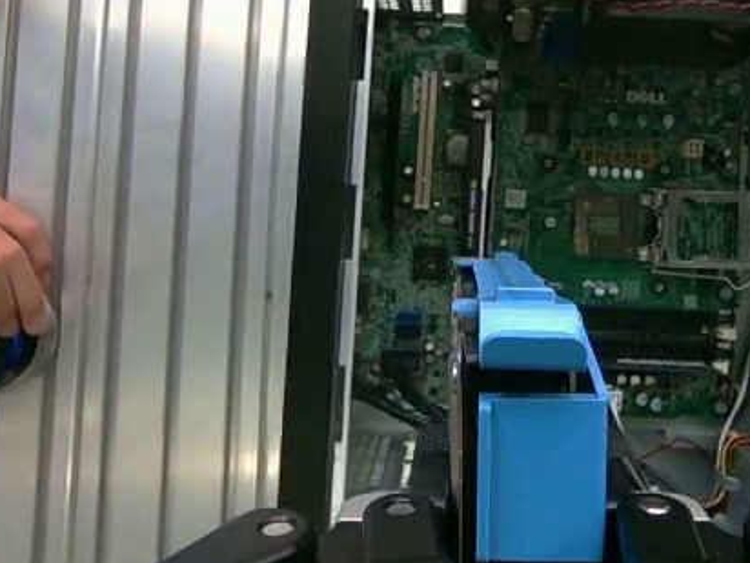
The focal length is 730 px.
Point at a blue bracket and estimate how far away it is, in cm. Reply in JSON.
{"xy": [541, 450], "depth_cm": 11.2}
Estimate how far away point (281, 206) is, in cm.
47.6
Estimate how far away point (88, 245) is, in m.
0.471
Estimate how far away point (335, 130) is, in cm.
30.3
